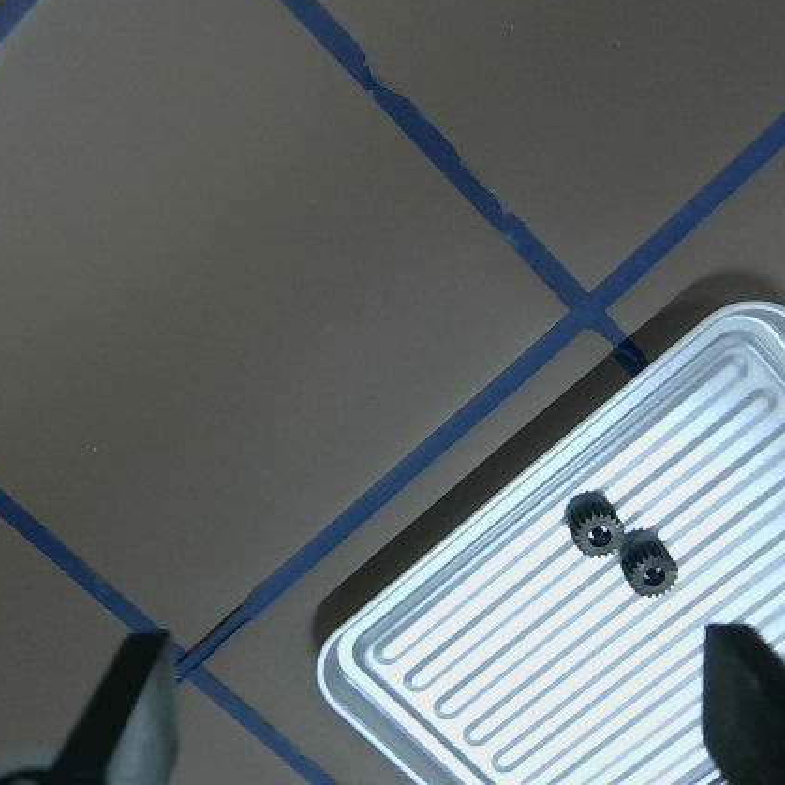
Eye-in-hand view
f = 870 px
Input: Looking across the image horizontally, which side of the tray at (508,662) are the gripper fingers on?
A) left
B) right
Output: A
Input: Given the location of the tray at (508,662), what camera-frame translation (left/right, up/down, forward/back) would bring the small black gear at (596,527) to it?
A) 3.2 centimeters right / 6.7 centimeters down / 2.8 centimeters forward
B) 3.2 centimeters left / 6.7 centimeters up / 2.8 centimeters forward
C) 3.2 centimeters left / 6.7 centimeters down / 2.8 centimeters forward
D) 3.2 centimeters right / 6.7 centimeters up / 2.8 centimeters forward
Output: C
